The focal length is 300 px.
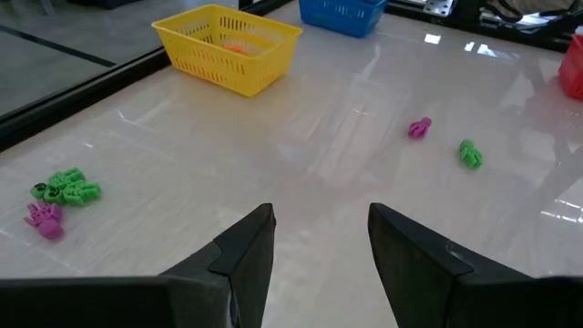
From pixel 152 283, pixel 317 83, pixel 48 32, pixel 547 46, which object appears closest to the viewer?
pixel 152 283

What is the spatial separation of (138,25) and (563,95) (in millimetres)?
2955

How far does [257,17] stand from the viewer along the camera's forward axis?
41.1cm

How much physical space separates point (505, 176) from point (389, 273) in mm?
299

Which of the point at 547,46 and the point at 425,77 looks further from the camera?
the point at 547,46

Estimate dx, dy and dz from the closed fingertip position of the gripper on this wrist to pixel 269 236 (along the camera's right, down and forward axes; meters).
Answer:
(-0.018, 0.003, -0.018)

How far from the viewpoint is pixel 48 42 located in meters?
2.133

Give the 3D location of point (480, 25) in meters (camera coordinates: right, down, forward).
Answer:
(0.389, -0.293, 0.609)

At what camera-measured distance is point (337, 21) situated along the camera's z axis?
0.542 meters

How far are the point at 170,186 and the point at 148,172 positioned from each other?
28mm

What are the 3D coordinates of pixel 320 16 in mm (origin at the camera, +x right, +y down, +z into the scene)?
(49, -281, 552)

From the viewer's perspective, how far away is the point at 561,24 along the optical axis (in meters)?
0.568

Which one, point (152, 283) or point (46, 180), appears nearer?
point (152, 283)

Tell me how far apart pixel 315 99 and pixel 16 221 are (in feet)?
1.038

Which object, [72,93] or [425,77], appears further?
[425,77]

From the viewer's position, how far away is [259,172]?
284 millimetres

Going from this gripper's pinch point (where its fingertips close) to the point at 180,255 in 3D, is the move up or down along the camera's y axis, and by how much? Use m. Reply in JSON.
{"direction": "down", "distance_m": 0.047}

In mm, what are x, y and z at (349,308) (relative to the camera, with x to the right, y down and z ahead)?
(38, 98, 201)

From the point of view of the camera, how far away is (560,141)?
365mm

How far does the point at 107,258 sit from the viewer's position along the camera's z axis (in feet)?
0.692

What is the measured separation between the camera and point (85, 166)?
0.271m

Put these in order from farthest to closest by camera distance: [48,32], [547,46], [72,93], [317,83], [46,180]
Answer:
[48,32] → [547,46] → [317,83] → [72,93] → [46,180]

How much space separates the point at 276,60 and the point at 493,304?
1.178 ft

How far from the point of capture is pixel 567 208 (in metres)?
0.284

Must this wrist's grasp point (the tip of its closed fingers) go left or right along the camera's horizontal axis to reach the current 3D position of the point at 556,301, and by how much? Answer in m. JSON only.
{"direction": "right", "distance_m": 0.023}

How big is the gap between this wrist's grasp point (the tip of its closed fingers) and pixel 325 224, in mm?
143

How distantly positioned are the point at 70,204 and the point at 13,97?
198.9cm
